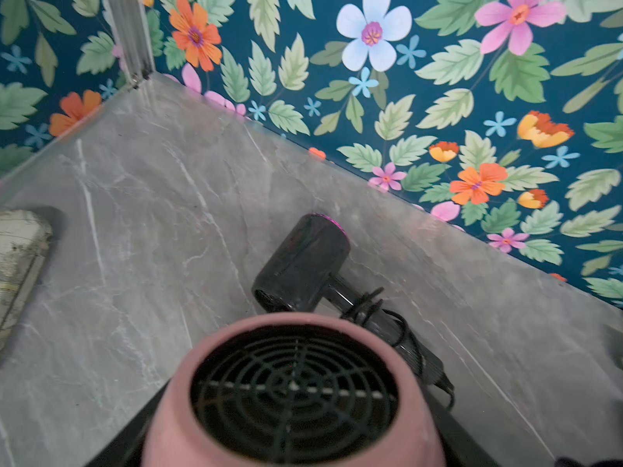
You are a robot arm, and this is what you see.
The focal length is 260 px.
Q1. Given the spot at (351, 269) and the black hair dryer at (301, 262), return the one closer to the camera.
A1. Comparing how far the spot at (351, 269) and the black hair dryer at (301, 262) are from the camera, the nearer is the black hair dryer at (301, 262).

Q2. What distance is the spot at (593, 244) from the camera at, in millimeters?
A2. Measured from the camera, the spot at (593, 244) is 448 millimeters away.

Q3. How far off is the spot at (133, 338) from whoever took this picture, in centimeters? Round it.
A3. Relative to the camera, the spot at (133, 338) sits at a depth of 26 centimeters.

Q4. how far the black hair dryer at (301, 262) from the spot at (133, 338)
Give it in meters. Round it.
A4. The spot at (133, 338) lies at a distance from the black hair dryer at (301, 262) of about 0.19 meters.

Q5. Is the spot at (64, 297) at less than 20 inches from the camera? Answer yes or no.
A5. Yes.

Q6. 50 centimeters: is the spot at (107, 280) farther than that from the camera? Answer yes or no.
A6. No.

